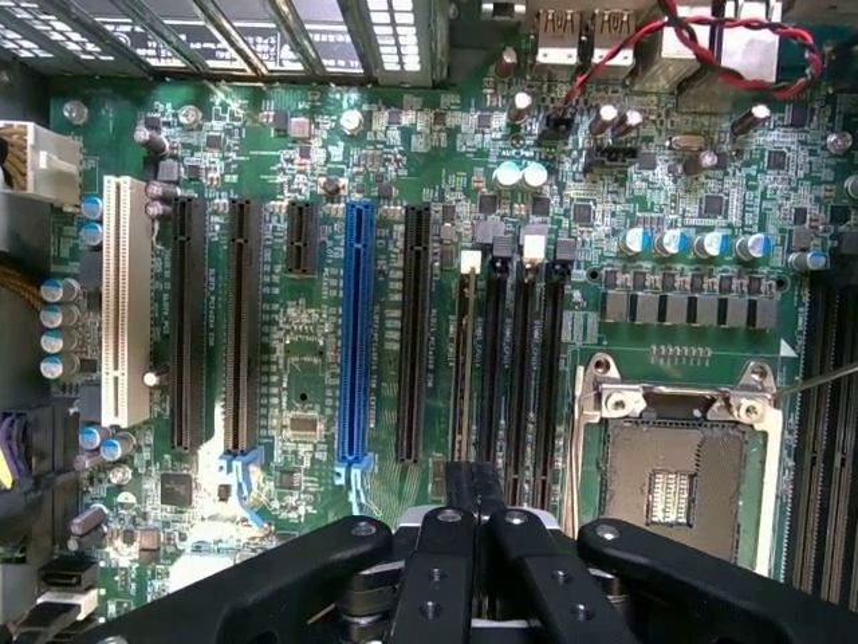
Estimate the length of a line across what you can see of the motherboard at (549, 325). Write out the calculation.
Physical span ≈ 26.5 cm
Edge pixels: (73, 349), (807, 313)
Apparent span = √((807 − 73)² + (349 − 313)²) = 735 px
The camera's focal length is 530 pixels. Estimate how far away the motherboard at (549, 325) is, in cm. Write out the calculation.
Depth = focal length × physical span / apparent span = 530 × 26.5 / 735 = 19.1 cm
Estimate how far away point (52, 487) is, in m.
0.18
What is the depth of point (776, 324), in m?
0.18
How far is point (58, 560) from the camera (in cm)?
19.4
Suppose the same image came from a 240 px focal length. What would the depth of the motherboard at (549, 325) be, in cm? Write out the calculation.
Depth = focal length × physical span / apparent span = 240 × 26.5 / 735 = 8.7 cm
